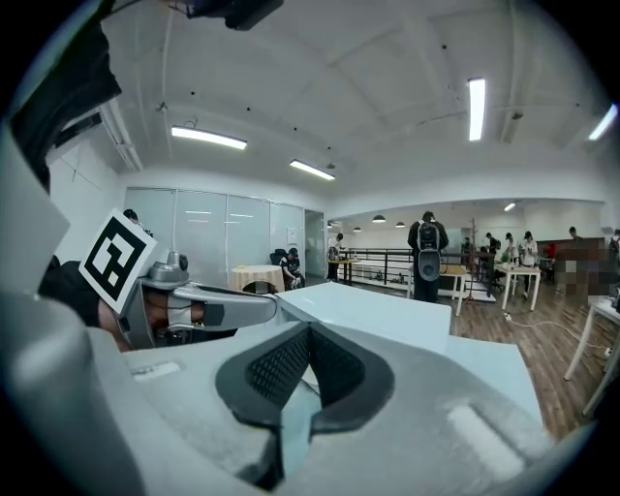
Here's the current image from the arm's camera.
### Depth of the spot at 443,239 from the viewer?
About 1.70 m

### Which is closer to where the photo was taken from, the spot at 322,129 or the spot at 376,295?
The spot at 376,295

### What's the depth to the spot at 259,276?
About 2.36 m

